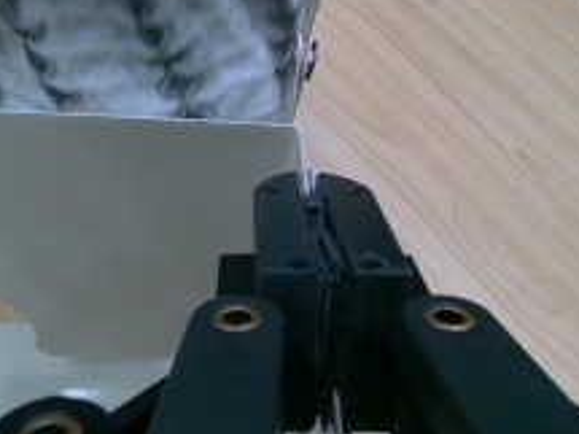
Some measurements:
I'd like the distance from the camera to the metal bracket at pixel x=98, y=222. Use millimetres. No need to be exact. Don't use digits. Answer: one hundred sixty-one millimetres
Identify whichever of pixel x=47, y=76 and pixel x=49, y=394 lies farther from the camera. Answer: pixel x=49, y=394
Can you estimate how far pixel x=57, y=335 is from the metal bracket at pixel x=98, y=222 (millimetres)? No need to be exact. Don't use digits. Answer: seventy-one millimetres
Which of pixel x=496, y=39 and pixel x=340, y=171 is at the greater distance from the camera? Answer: pixel x=496, y=39
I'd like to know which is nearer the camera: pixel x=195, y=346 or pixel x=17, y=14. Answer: pixel x=195, y=346
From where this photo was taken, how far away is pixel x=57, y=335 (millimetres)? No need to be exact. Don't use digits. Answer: two hundred ten millimetres
